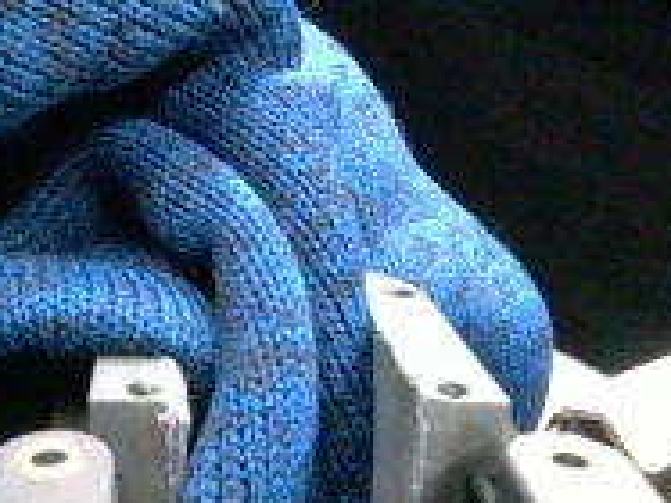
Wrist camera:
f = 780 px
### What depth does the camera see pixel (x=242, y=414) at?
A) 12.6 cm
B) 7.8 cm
B

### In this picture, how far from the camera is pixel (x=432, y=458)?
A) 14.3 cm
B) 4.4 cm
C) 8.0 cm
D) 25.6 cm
C

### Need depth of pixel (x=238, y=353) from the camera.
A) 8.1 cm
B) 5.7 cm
A

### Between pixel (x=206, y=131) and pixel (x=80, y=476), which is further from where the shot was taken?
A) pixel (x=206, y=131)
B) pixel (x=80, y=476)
A

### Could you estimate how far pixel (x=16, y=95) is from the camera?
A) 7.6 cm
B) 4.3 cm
A

